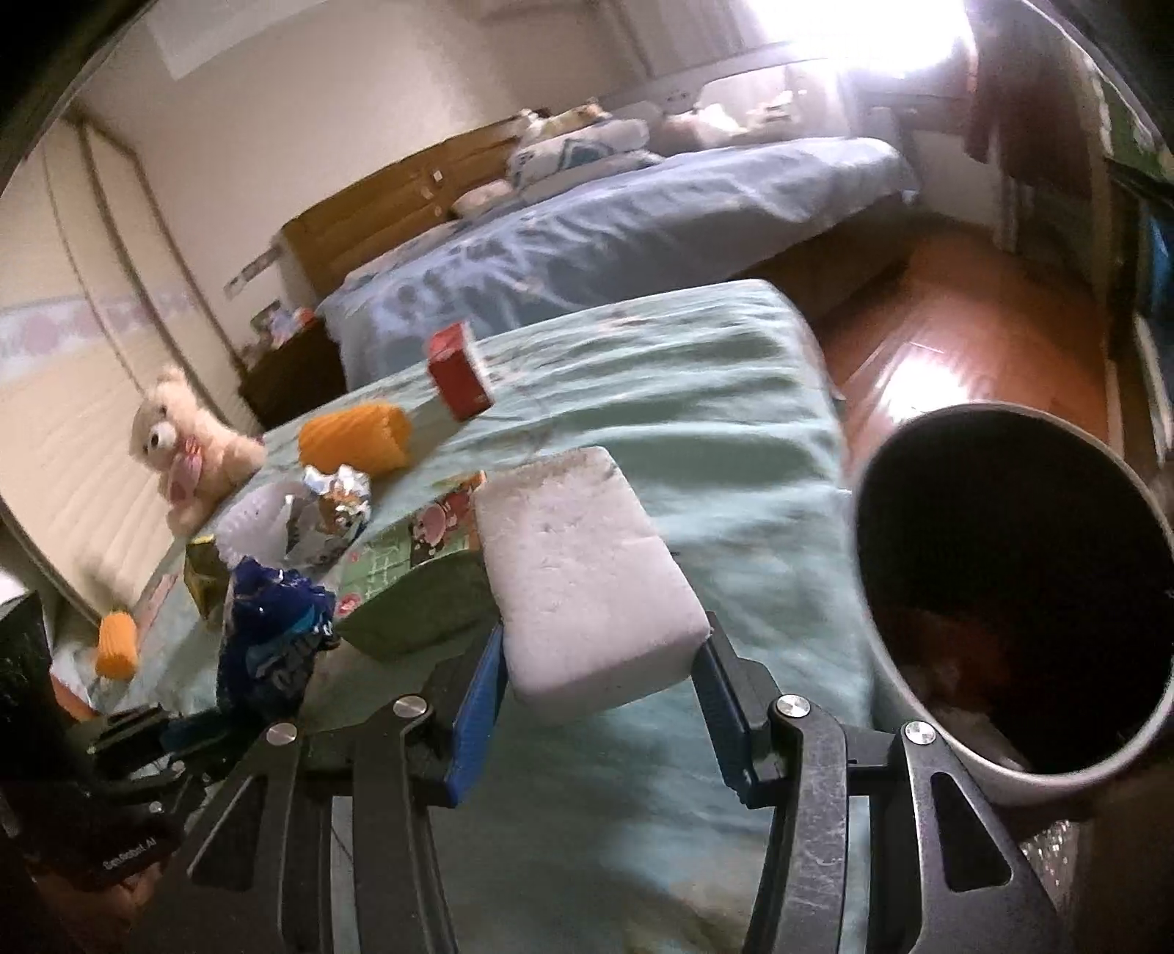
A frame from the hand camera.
**Starting above the white foam block at (605, 621), does the gripper need to move left in the image to reach the teddy bear at (226, 459)?**
yes

**If this camera image were flipped horizontally once, which side of the white foam block at (605, 621) would the teddy bear at (226, 459) be on: right or left?**
right

**At a constant speed, which of the white foam block at (605, 621) or the teddy bear at (226, 459) would the camera reach sooner if heading straight for it?**
the white foam block

**If the robot shifts sideways to the camera's right, does it go toward or away from the dark round bin at (976, 531)?**
toward

**If a horizontal line swept up the image from its bottom edge, which would it touch first, the white foam block at (605, 621) or the teddy bear at (226, 459)?**
the white foam block

